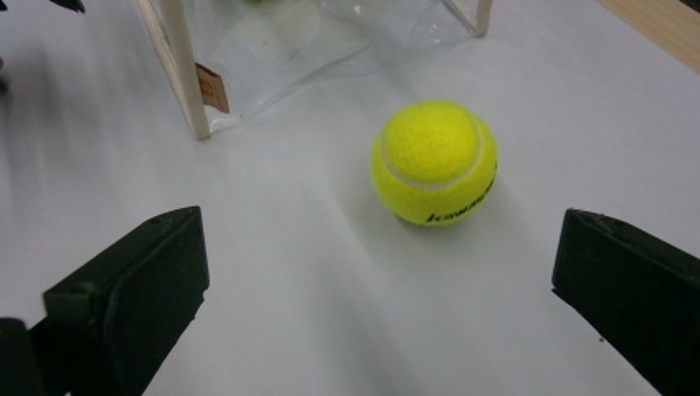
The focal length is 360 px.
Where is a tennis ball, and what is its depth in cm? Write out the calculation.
Pixel: (433, 150)
Edges: (372, 163), (496, 163)
Size in the image = 496 - 372 = 124 px
True size ≈ 6.0 cm
Depth = focal length · true size / size in the image = 360 · 6.0 / 124 = 17.4 cm
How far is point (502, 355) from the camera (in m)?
0.179
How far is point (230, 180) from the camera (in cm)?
23.4
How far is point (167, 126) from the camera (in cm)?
25.7
